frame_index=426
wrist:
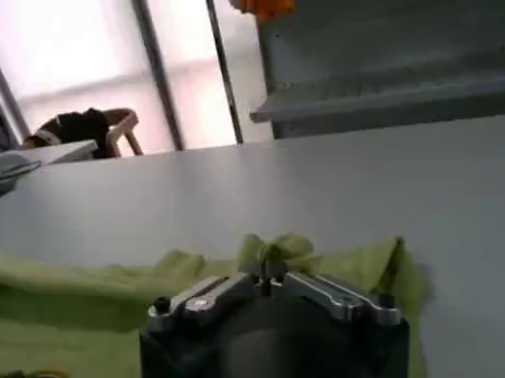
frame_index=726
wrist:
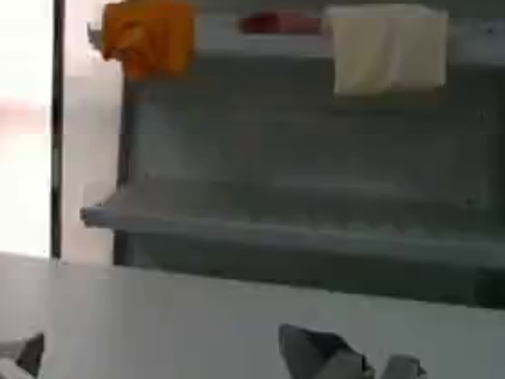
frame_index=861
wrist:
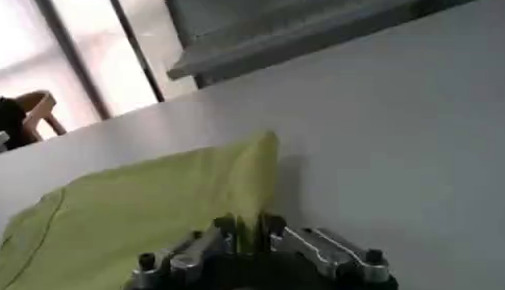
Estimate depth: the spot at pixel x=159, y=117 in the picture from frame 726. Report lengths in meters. Roughly 1.56 meters
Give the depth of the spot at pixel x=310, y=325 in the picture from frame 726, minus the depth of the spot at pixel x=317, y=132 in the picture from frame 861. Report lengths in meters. 0.22 meters
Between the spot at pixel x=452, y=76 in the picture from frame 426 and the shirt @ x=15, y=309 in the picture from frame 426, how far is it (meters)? Roughly 1.21 meters
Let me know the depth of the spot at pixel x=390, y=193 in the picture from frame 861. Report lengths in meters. Roughly 0.24 meters
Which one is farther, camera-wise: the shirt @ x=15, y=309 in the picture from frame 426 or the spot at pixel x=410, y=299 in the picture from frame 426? The shirt @ x=15, y=309 in the picture from frame 426
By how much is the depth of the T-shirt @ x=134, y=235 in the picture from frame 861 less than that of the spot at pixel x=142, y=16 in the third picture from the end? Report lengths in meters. 1.51 meters
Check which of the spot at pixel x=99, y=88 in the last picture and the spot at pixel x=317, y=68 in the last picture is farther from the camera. The spot at pixel x=99, y=88 in the last picture
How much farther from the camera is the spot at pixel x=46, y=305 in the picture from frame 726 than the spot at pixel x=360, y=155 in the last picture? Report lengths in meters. 0.25 meters
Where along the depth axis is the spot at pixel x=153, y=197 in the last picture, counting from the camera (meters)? Roughly 0.30 meters
